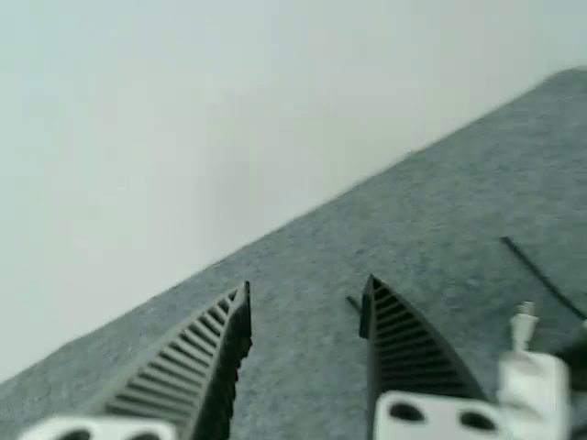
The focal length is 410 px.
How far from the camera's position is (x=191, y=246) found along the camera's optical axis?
1.618 ft

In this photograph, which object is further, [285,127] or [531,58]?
[531,58]

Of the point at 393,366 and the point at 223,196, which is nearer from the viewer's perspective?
the point at 393,366

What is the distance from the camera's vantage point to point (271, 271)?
50.0 cm

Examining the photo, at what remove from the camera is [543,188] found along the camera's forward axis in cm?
50.9

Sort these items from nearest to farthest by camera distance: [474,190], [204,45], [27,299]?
1. [204,45]
2. [27,299]
3. [474,190]

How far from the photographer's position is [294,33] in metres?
0.399

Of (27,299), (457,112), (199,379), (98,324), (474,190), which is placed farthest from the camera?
(457,112)

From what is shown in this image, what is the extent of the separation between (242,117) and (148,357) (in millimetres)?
364

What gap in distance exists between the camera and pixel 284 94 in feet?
1.430

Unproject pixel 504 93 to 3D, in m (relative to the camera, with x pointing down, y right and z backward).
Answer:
(-0.192, 0.322, -0.628)

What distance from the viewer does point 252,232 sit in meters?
0.533

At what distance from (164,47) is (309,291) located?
0.287m

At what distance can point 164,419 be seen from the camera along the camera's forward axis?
7.2cm

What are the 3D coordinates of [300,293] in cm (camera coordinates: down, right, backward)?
(8.3, 1.0, -47.1)

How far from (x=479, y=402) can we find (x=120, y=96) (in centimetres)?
35.8

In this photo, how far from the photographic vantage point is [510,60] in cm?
58.6

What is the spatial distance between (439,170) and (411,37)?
0.180 metres

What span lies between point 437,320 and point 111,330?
0.364 meters

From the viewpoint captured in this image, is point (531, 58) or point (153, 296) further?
point (531, 58)

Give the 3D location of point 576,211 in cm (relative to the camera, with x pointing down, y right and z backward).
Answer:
(-1.1, 32.8, -47.8)

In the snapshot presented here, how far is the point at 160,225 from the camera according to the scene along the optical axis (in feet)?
1.490

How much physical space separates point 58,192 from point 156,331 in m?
0.188
